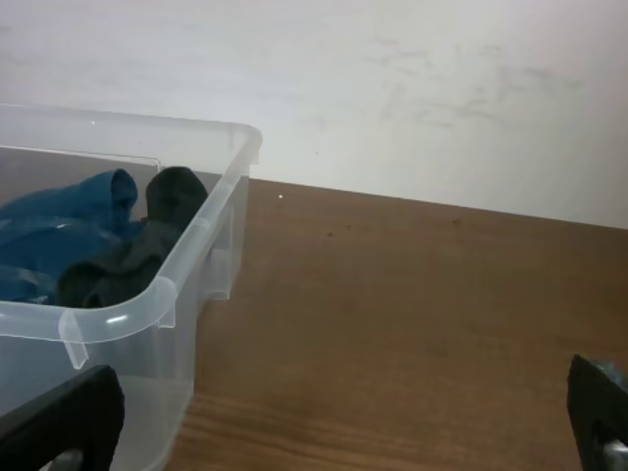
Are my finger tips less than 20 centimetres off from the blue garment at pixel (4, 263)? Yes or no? no
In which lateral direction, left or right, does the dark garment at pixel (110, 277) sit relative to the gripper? My answer: left.
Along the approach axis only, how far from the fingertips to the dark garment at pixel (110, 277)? Approx. 136 millimetres.
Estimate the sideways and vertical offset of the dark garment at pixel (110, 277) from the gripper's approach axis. It's 123 millimetres left and 54 millimetres down in the gripper's frame.
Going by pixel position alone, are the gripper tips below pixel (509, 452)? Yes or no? No.
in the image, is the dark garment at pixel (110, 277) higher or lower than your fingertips The dark garment at pixel (110, 277) is higher in the image.
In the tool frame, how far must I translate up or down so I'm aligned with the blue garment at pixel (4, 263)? You'd move 75 millimetres down.
